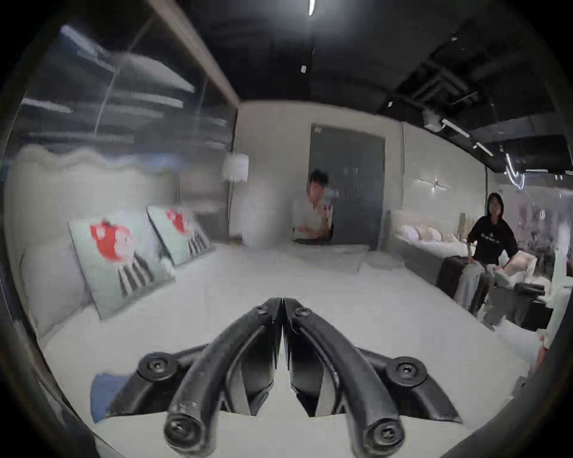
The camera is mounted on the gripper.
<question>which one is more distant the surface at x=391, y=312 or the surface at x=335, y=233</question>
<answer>surface at x=335, y=233</answer>
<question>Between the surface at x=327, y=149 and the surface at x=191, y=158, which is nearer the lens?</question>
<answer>surface at x=191, y=158</answer>
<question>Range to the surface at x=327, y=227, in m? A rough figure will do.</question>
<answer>1.7</answer>
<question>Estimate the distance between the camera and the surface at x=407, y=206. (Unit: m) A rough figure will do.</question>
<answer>2.8</answer>
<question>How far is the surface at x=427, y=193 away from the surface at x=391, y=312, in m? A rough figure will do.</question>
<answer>3.5</answer>
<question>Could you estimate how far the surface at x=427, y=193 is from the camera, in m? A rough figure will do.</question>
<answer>2.7</answer>
